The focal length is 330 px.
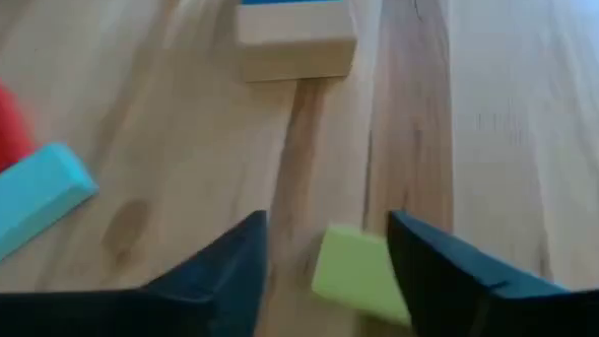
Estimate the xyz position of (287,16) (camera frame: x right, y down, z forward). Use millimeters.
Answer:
(-6, -78, 170)

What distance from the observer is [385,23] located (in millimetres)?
209

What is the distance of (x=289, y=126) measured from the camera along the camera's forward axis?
7.02 inches

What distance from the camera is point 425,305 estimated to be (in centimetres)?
8.0

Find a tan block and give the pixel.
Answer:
[296,40]

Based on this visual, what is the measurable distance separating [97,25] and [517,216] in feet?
0.862

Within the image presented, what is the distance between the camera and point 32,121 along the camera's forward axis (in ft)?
0.588

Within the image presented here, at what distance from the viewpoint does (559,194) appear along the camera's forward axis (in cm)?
16.3

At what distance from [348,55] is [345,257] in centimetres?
10.6

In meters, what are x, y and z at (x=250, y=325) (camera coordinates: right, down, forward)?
(-0.013, 0.040, 0.085)

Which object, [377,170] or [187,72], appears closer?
[377,170]

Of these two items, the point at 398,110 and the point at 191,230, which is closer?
the point at 191,230

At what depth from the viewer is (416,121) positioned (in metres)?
0.180

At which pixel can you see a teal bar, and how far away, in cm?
(26, 202), 14.4 cm

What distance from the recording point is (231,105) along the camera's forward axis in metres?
0.184

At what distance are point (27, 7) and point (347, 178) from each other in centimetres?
23.2

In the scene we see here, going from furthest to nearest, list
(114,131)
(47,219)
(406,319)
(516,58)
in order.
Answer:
(516,58) → (114,131) → (47,219) → (406,319)

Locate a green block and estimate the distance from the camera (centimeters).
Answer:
[356, 274], 13.3 centimeters

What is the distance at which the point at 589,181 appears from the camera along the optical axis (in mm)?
166

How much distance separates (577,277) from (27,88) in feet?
0.978
